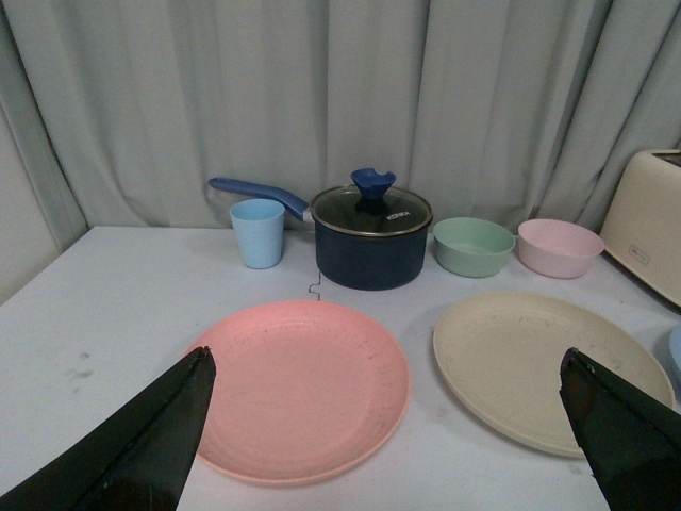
<question>Is the pink plate @ (298,386) right of the gripper or left of it? Reply in plain English.</question>
<answer>Horizontally, the pink plate @ (298,386) is offset from the gripper to the left.</answer>
<question>In the left-right direction, how far is the beige plate @ (543,366) from the fingers? No need to be exact. Reply in plain English.</question>
<answer>To be in line with the beige plate @ (543,366), the fingertips should slide 8 inches right.</answer>
<question>Along the approach vector, what's the offset from the TCP to the beige plate @ (543,366)? No need to be exact. Reply in plain English.</question>
<answer>The forward distance from the fingertips along the gripper's axis to the beige plate @ (543,366) is 10 inches.</answer>
<question>Tell me the distance from the viewpoint to the pink plate @ (298,386). No need to be exact. Reply in plain English.</question>
<answer>Along the camera's viewing axis, the pink plate @ (298,386) is 17 inches out.</answer>
<question>up/down in my cam frame to face the beige plate @ (543,366)
Reply in plain English.</question>
<answer>To line up on the beige plate @ (543,366), the camera view shows the gripper should go down.</answer>
